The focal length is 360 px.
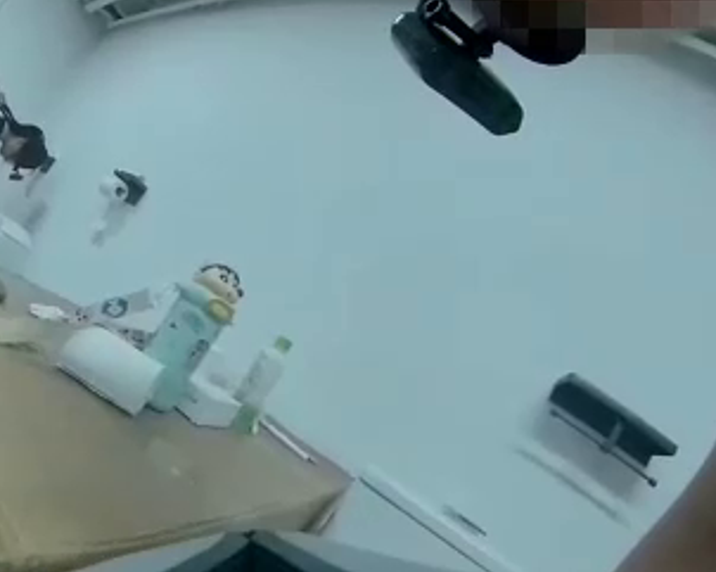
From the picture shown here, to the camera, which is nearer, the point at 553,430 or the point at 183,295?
the point at 183,295

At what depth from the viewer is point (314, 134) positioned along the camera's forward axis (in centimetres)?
126.9

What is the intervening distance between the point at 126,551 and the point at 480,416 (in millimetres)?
797

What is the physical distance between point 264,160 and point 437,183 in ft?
1.953

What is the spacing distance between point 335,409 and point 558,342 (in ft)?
1.802

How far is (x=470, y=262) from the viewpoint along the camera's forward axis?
3.144 ft

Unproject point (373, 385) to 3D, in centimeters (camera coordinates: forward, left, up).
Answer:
(85.3, -4.3, -23.5)

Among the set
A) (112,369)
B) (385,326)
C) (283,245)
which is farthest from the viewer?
(283,245)

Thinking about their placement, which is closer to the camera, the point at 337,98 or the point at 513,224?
the point at 513,224

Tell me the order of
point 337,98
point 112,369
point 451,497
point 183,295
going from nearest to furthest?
point 112,369, point 183,295, point 451,497, point 337,98

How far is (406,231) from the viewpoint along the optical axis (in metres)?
1.027

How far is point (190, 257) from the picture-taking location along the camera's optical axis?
1.122 metres

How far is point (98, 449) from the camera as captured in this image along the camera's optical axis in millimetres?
184

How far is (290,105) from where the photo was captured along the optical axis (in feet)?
4.487

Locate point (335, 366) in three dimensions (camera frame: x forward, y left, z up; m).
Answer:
(0.886, 0.051, -0.199)

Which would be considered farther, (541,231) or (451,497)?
(541,231)

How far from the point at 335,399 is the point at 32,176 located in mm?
2409

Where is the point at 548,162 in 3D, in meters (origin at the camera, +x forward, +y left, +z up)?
(1.061, -0.562, 0.364)

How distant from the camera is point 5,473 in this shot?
0.094 metres

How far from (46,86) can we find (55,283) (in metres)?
2.113

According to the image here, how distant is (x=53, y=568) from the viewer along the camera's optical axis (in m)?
0.074

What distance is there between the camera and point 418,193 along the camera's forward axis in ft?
3.538

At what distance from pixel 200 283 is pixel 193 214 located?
91.1 cm
